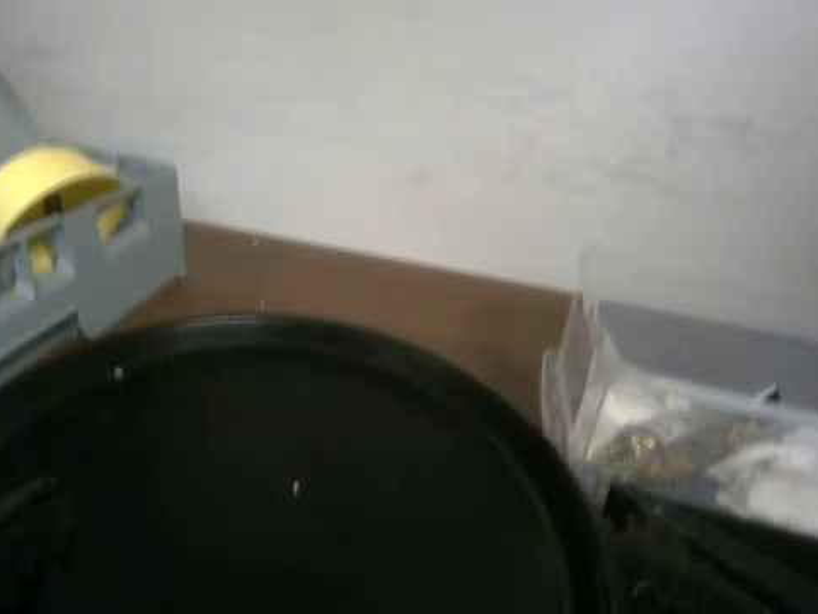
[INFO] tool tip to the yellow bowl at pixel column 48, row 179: 391mm
